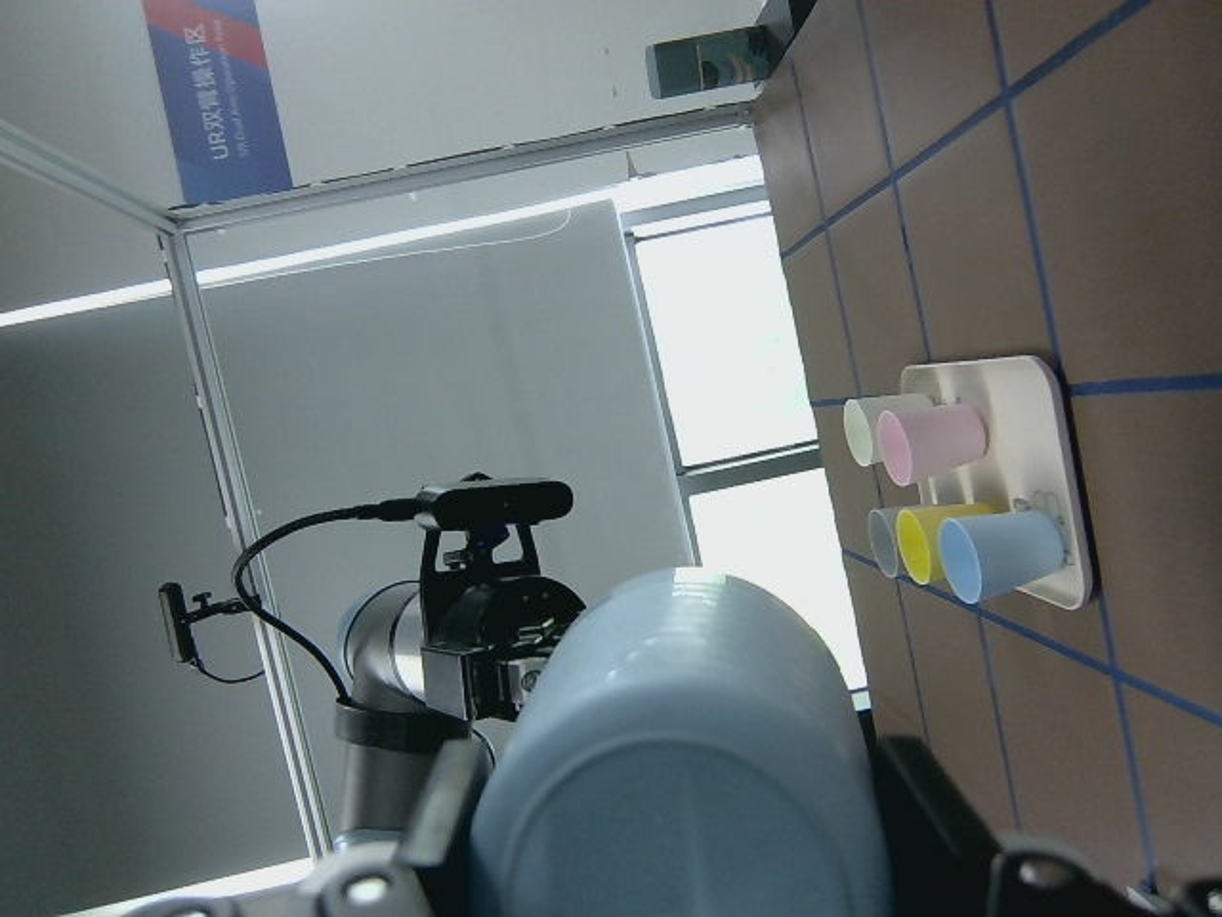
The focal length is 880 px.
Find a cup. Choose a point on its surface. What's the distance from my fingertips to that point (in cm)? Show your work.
Where the fingertips would meet: pixel (682, 784), depth ≈ 16.0 cm
Cup: pixel (999, 553), depth ≈ 74.4 cm
Ahead = object depth - fingertip depth = 74.4 - 16.0 = 58.4 cm
Right of the fingertips ≈ 30.7 cm
Down from the fingertips ≈ 2.4 cm
Total distance = sqrt(ahead^2 + right^2 + down^2) = sqrt(58.4^2 + 30.7^2 + 2.4^2) = 66.0 cm
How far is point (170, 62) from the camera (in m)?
2.373
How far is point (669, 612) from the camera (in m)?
0.146
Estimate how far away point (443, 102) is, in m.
2.454
